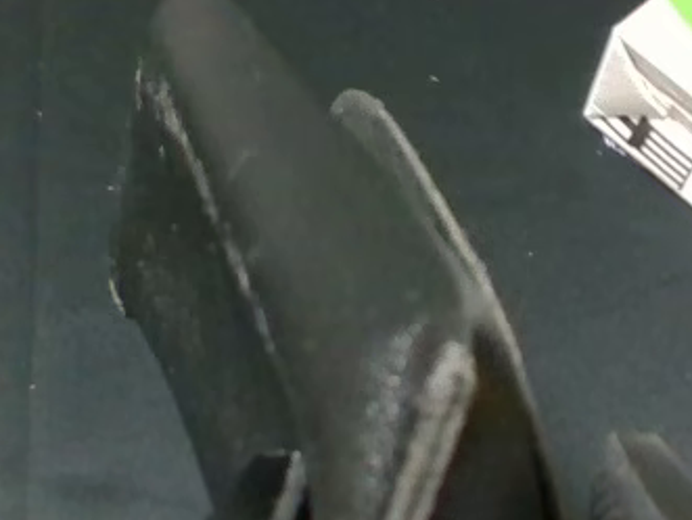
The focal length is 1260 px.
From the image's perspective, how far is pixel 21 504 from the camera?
30.0 cm

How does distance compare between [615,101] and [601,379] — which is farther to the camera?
[615,101]

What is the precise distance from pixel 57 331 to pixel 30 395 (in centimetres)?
1.8

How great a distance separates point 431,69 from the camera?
1.209ft

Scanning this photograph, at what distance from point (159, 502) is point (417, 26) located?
0.528 feet

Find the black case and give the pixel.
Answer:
[279,351]

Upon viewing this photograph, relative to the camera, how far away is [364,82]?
365mm

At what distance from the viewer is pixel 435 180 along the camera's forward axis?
34.9 cm

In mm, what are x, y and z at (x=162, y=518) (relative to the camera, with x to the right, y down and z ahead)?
(-43, 60, 299)

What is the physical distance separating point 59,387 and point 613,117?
0.536 ft

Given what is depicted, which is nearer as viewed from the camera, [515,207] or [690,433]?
[690,433]

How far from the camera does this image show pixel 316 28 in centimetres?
37.5

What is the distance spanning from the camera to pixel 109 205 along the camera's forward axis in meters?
0.342

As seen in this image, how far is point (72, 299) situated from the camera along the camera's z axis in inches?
12.90

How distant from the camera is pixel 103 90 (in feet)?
1.185

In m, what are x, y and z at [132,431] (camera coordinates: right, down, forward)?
(-0.051, 0.041, 0.310)
